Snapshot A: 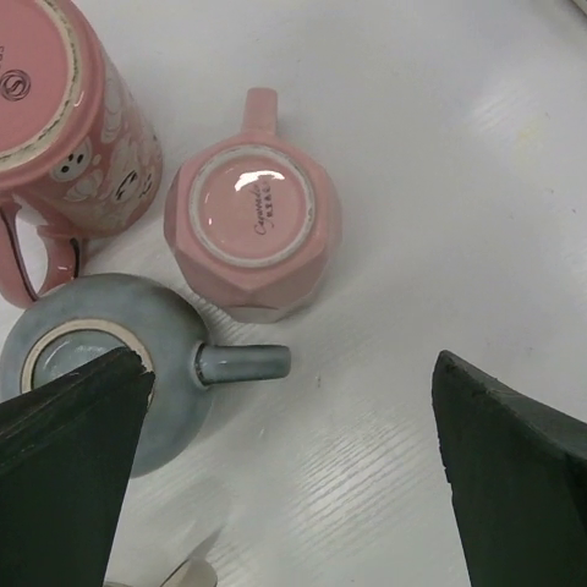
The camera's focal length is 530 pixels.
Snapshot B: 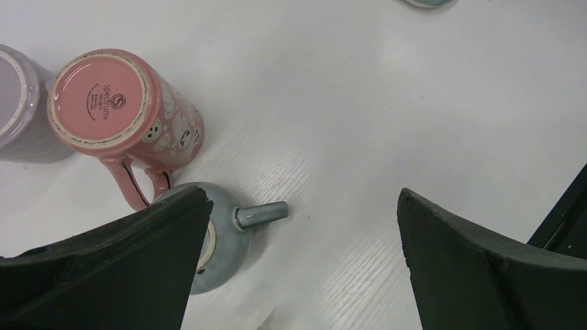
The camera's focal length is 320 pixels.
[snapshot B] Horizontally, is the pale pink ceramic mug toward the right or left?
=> left
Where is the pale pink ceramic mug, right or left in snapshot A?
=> left
